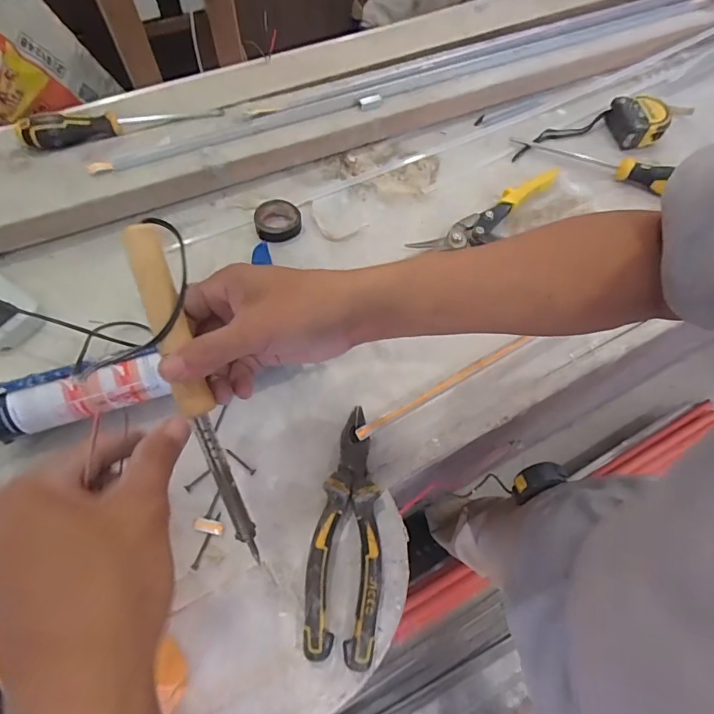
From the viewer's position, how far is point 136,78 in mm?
1274

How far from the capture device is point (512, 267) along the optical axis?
30.0 cm

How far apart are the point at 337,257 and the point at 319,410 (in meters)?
0.185

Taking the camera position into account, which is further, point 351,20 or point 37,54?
point 351,20

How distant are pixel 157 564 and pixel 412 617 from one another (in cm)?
92.6

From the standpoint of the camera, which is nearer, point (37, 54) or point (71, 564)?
point (71, 564)

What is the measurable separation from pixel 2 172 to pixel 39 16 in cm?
97.7

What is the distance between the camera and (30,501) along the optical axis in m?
0.171

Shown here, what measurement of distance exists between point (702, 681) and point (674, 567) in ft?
0.190

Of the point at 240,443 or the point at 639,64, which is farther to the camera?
the point at 639,64

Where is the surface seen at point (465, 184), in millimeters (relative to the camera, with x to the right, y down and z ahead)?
(139, -222, 582)

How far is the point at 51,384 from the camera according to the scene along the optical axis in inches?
15.32

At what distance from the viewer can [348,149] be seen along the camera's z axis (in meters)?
0.588

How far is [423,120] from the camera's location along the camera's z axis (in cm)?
61.1

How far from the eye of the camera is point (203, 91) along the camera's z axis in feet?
1.976

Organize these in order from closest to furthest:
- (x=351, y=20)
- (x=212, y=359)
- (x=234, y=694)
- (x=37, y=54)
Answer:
(x=212, y=359) < (x=234, y=694) < (x=37, y=54) < (x=351, y=20)

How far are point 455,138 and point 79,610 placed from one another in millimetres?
646

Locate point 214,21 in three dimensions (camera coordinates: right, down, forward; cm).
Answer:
(-40.2, -94.5, 127.7)

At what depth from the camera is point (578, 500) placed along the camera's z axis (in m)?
0.479

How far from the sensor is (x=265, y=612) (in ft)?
1.198

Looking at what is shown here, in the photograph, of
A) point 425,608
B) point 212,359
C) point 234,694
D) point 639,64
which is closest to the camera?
point 212,359

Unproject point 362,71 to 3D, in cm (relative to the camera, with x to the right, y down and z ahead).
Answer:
(0.7, -38.1, 60.4)

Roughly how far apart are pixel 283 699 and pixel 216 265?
0.419 metres
